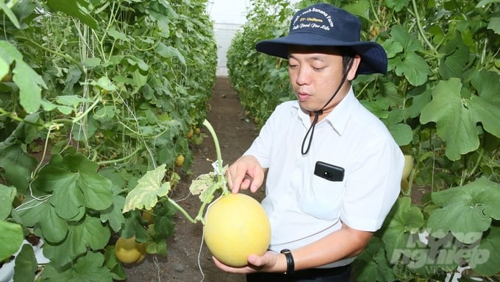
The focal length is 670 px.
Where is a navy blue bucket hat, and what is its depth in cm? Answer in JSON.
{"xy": [328, 34], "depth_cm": 159.2}
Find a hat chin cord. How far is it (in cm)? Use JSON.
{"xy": [320, 113], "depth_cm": 169.9}
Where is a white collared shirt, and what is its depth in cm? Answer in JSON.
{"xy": [315, 194], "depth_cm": 164.6}
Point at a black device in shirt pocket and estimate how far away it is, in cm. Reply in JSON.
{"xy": [329, 171], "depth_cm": 162.5}
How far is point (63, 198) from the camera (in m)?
1.739
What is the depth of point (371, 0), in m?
2.185
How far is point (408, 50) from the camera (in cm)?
203.5
